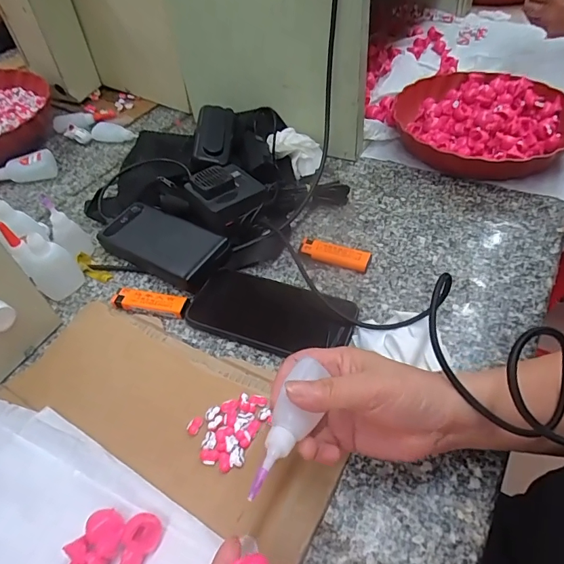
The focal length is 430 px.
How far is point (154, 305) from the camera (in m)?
0.446
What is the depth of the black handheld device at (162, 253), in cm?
49.3
